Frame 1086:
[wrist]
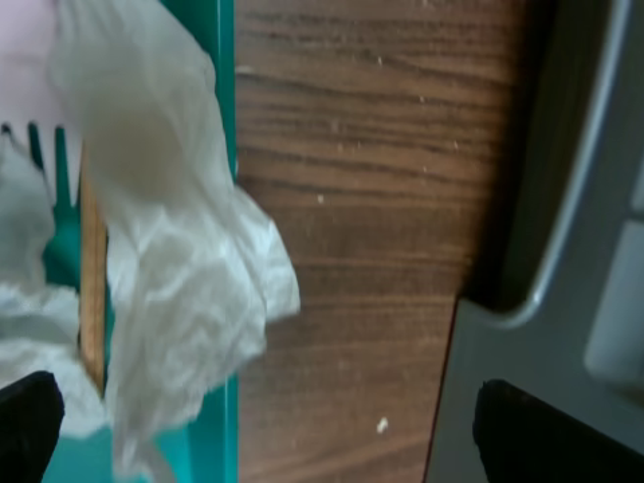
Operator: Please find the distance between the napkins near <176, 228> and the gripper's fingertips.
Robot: 4.5 cm
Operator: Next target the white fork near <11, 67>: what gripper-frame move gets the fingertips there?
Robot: left by 6.1 cm, up by 6.4 cm, forward by 4.1 cm
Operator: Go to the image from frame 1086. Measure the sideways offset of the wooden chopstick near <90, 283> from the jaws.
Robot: left by 5.3 cm
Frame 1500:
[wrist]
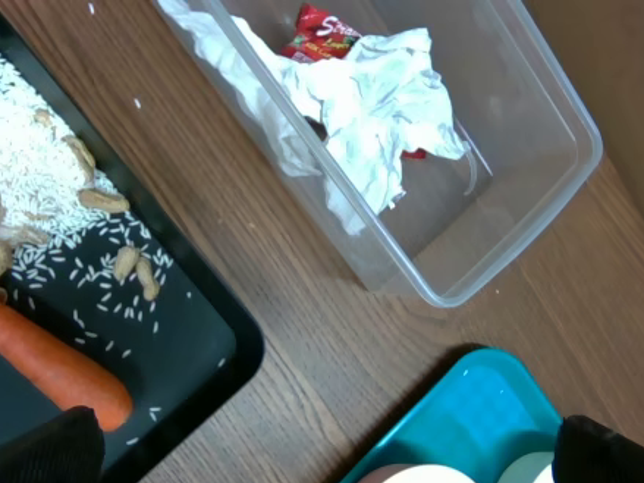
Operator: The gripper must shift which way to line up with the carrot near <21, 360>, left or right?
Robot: left
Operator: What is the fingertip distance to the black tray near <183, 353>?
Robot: 23.9 cm
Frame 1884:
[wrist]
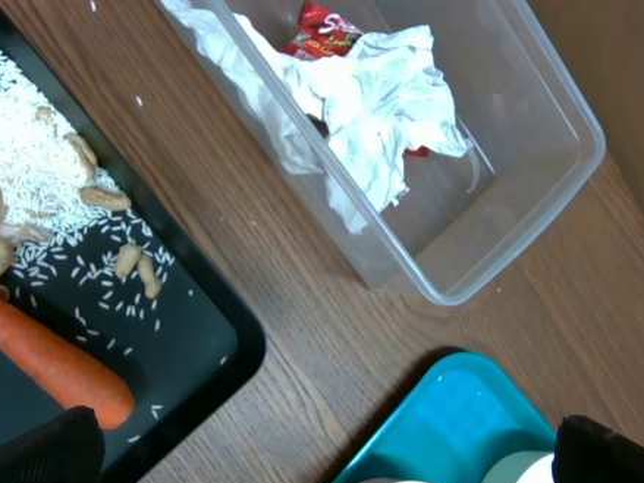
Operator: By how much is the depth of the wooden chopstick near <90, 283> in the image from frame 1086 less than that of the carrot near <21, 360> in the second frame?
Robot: 12.9 cm
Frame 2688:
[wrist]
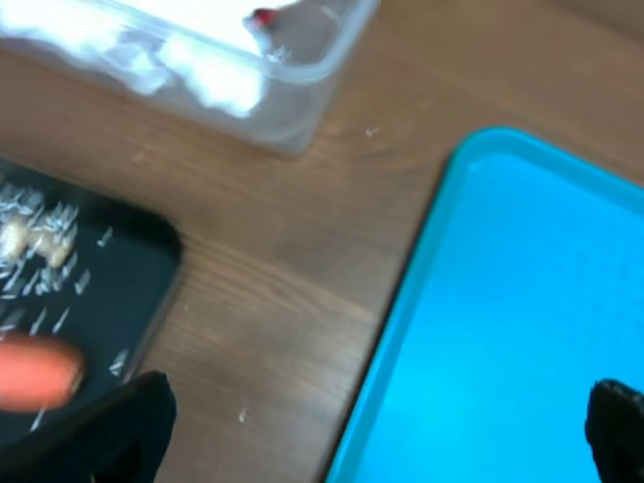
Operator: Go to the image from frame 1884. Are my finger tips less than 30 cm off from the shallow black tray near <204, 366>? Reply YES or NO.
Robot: YES
